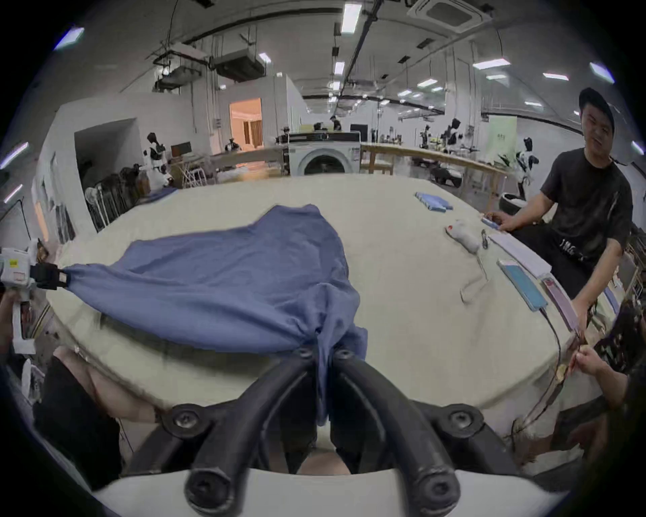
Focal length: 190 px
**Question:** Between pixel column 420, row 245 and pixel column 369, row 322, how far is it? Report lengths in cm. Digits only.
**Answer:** 25.3

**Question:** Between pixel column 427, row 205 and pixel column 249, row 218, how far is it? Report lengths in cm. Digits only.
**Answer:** 60.8

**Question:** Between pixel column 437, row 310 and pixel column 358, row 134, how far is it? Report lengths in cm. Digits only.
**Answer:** 150.9

